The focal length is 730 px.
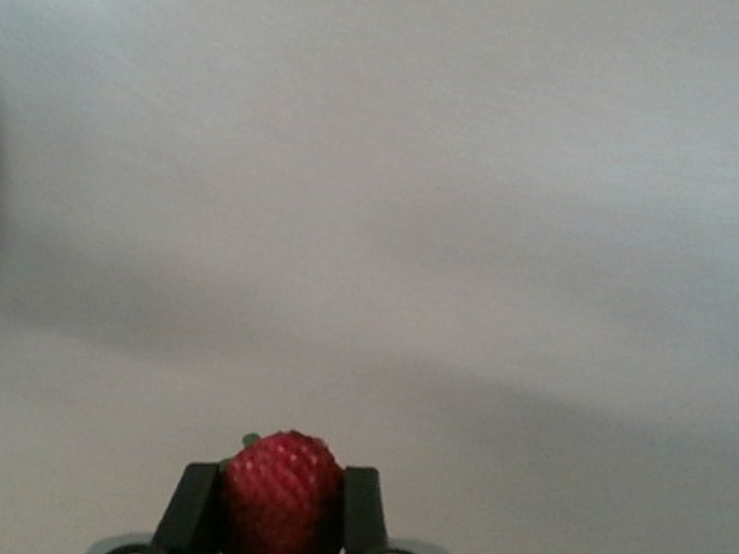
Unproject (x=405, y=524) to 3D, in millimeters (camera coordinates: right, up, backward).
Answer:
(14, -98, -292)

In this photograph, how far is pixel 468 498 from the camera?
0.289m

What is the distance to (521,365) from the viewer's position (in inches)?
10.93

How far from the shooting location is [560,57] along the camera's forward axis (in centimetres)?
25.4

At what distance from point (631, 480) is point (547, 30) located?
0.172m

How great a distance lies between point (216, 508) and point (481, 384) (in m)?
0.148

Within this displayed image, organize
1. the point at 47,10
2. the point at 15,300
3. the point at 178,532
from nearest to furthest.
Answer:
the point at 178,532, the point at 47,10, the point at 15,300

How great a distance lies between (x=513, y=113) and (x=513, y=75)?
0.042ft

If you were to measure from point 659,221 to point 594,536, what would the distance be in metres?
0.126

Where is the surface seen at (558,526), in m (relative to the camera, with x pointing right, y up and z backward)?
(0.074, -0.098, -0.292)

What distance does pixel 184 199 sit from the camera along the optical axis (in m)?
0.264

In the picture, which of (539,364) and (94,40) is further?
(539,364)

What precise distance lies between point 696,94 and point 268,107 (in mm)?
150

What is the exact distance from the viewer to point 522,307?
0.273 meters

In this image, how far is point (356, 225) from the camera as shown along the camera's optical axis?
0.874ft

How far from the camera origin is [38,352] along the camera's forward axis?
276mm

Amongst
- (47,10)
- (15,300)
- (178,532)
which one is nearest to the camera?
(178,532)

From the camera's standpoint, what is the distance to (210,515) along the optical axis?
146 mm

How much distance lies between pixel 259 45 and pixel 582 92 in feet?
0.377

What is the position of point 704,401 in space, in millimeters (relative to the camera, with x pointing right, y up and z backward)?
(126, -47, -281)

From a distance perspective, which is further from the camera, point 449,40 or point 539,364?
point 539,364

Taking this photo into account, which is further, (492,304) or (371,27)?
(492,304)

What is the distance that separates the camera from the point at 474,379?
27.9 cm
